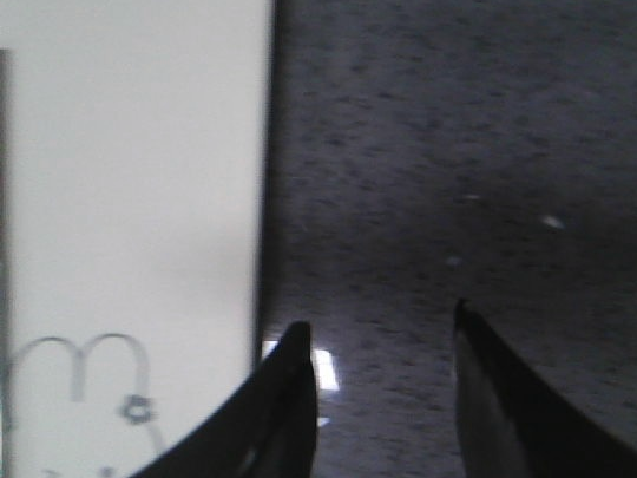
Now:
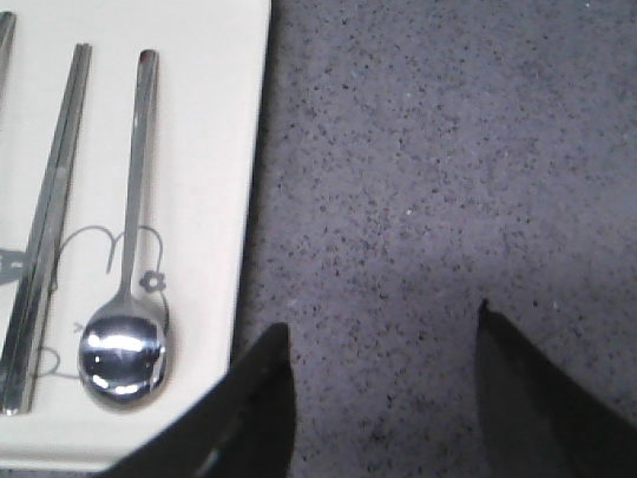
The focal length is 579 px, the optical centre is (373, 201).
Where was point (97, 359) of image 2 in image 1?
out of view
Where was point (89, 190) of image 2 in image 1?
[29, 285]
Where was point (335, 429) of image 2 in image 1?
out of view
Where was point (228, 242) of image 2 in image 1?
[231, 355]
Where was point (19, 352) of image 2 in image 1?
out of view
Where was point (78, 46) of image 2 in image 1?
out of view
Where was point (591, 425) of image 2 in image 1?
on the gripper
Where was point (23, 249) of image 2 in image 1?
out of view
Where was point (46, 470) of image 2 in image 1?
out of view
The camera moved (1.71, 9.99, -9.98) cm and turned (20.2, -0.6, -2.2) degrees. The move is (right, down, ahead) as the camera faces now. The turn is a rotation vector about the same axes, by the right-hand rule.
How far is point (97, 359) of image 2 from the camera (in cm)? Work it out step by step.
In image 1: out of view, so can't triangulate
Depth by eye ≈ 24.7 cm
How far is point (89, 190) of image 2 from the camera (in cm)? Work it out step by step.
In image 1: (29, 285)
Lens distortion: small
With the camera's turn undone = (29, 285) rotated by (-20.2, 0.6, 2.2) degrees = (-11, 498)
Disparity in y = 498 − 190 = 308 px
Pixels from centre = 498 − 201 = 297 px
Depth = (focal length × move down − pixels from centre × move ahead) / disparity = (579 × 9.99 − 297 × (-9.98)) / 308 = (5784.21 − (-2964.06)) / 308 = 8748.27 / 308 = 28.4 cm
